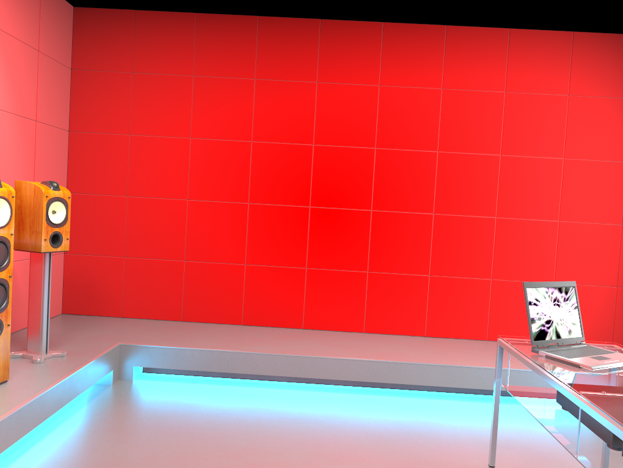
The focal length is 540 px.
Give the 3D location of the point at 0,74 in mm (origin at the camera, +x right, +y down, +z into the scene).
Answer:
(-1989, -1019, 3462)

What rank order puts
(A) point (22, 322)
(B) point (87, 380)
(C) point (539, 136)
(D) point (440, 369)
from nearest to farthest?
(B) point (87, 380) → (D) point (440, 369) → (A) point (22, 322) → (C) point (539, 136)

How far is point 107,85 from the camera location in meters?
4.39

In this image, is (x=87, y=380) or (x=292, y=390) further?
(x=292, y=390)

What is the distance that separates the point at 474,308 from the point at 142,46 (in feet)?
11.2

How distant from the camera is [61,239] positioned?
3234 mm

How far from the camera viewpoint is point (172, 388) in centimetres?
358

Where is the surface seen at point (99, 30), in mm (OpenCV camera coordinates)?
(-1710, -1643, 4376)

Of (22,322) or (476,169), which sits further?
(476,169)

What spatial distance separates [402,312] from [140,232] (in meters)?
2.24

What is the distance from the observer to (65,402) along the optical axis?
9.57 ft

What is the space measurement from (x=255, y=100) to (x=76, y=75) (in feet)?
4.84

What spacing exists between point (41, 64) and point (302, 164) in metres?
2.05

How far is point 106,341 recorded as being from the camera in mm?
3711

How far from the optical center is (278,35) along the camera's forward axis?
14.2 ft

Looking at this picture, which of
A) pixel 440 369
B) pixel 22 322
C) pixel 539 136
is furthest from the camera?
pixel 539 136

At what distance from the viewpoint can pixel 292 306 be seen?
14.5 feet

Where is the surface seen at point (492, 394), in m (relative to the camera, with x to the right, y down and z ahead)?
(1.28, 1.13, 3.81)

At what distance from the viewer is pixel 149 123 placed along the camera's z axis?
439 cm

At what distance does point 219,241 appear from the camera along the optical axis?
14.5 feet

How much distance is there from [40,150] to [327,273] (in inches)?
93.1

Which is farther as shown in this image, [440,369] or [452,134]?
[452,134]

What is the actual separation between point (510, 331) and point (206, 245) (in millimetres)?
2563
